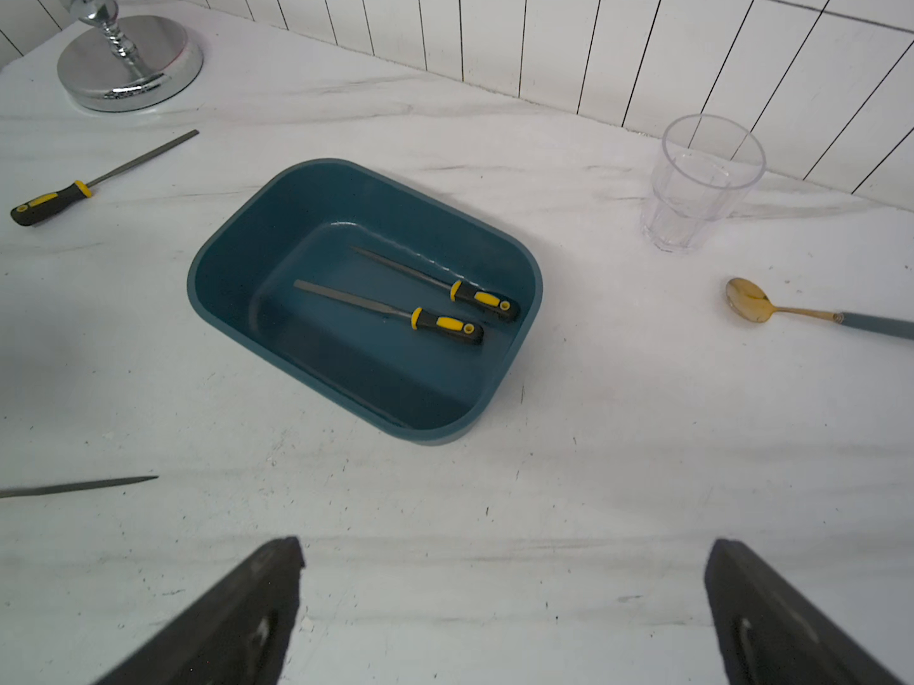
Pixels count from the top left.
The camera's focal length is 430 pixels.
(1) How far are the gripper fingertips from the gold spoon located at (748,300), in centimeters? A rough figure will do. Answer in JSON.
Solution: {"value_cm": 36}
